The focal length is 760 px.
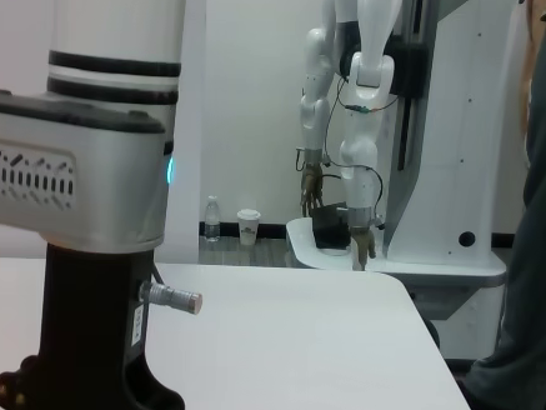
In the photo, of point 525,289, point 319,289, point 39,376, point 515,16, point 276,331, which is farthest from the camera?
point 515,16

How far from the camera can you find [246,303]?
0.662 meters

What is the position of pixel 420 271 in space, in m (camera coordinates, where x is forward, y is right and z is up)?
(2.026, 0.383, -0.174)

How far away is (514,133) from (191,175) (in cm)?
222.8

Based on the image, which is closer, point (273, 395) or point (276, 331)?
point (273, 395)

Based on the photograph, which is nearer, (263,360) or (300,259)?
(263,360)

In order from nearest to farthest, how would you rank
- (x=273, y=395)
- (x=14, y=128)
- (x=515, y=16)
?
(x=14, y=128), (x=273, y=395), (x=515, y=16)

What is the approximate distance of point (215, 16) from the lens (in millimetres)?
2556

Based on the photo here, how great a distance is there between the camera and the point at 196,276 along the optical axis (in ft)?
2.316

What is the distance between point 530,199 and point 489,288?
0.469 m

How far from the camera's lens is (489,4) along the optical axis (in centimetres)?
190.6

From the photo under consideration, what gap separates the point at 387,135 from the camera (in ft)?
6.553

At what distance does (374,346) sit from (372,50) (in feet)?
4.184

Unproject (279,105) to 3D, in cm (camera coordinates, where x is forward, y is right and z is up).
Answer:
(265.8, 2.2, 34.9)

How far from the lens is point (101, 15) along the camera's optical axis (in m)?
0.280

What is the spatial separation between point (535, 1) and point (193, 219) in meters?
1.734

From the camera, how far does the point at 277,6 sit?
255.2 centimetres

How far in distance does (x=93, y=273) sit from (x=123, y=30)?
96 mm

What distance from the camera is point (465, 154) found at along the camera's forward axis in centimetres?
201.2

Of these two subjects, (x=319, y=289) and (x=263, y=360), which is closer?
(x=263, y=360)

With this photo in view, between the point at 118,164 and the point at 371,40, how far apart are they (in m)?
1.586

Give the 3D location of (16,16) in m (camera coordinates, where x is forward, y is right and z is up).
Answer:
(0.672, -0.231, 0.170)

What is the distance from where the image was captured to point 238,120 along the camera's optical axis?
2.678 m
